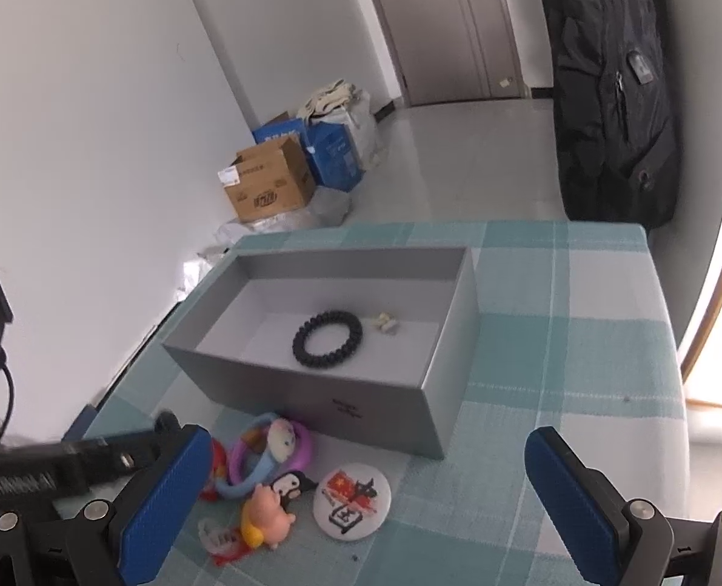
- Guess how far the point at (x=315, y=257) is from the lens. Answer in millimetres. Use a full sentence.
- Along the camera's viewing axis, the point at (x=315, y=257) is 251 millimetres out.
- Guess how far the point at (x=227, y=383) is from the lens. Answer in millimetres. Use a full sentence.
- Along the camera's viewing axis, the point at (x=227, y=383) is 212 millimetres out.
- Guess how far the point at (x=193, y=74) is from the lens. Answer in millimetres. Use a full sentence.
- Along the camera's viewing axis, the point at (x=193, y=74) is 1062 millimetres out.
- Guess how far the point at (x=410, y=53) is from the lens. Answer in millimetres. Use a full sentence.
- Along the camera's viewing axis, the point at (x=410, y=53) is 2133 millimetres out.
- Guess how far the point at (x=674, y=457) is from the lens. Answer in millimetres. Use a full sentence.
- Along the camera's viewing axis, the point at (x=674, y=457) is 120 millimetres out.
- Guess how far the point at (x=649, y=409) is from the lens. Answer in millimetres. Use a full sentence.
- Along the camera's viewing axis, the point at (x=649, y=409) is 145 millimetres out.
